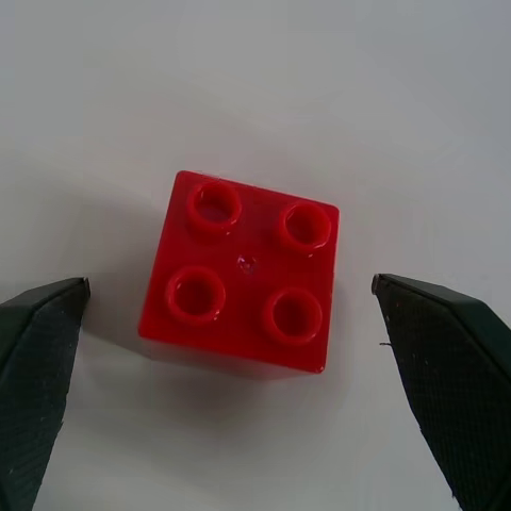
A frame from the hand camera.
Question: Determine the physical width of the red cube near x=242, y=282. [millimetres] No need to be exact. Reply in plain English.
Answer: Roughly 37 mm.

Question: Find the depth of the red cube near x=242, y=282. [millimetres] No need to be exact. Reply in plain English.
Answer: Estimated at 86 mm.

